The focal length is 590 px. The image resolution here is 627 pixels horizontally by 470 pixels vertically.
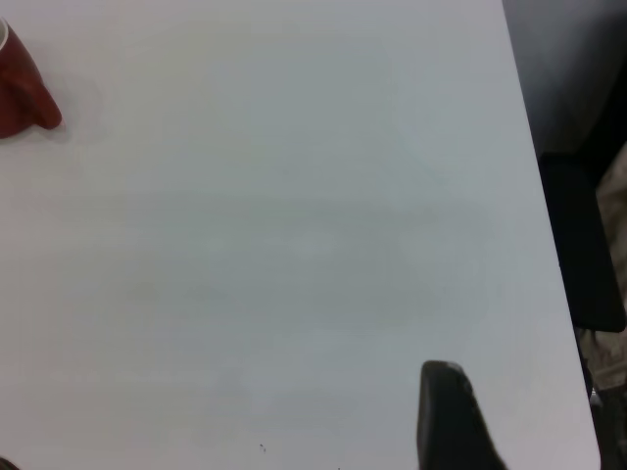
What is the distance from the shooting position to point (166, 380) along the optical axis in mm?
436

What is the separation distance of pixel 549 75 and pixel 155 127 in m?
0.680

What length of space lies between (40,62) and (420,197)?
0.385 metres

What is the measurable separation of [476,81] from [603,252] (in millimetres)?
366

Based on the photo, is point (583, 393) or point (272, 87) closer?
point (583, 393)

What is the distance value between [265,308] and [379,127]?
0.205m

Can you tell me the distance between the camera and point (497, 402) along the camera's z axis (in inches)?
16.99

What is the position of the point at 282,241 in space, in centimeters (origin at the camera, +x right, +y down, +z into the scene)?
(-2.1, 0.1, 49.1)

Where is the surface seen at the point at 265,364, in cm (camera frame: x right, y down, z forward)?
(-3.2, 9.3, 44.2)

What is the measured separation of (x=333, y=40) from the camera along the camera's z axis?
60.0cm

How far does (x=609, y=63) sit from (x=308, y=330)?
733 millimetres

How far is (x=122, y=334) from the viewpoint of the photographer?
1.484 feet

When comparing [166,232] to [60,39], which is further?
[60,39]

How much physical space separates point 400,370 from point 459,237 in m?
0.127

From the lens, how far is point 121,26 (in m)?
0.605

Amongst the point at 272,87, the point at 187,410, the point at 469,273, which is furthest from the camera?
the point at 272,87

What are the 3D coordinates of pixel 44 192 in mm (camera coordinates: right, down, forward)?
(-224, -40, 510)

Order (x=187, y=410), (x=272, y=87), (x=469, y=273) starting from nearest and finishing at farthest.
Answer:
(x=187, y=410)
(x=469, y=273)
(x=272, y=87)

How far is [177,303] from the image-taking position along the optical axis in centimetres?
46.4

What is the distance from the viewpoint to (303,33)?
60.4cm

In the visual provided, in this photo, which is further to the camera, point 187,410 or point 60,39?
point 60,39

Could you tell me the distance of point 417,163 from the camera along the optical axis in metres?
0.531

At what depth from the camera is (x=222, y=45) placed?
59.5 cm
